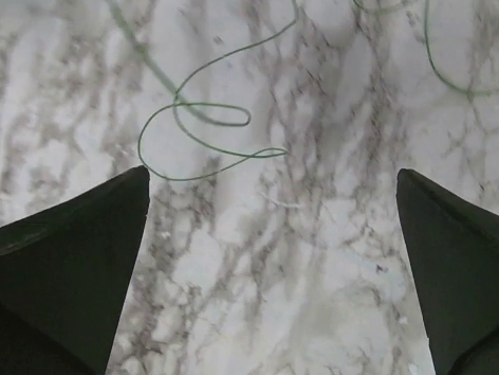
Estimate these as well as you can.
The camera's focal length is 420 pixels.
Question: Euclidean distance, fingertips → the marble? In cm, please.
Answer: That's about 24.4 cm.

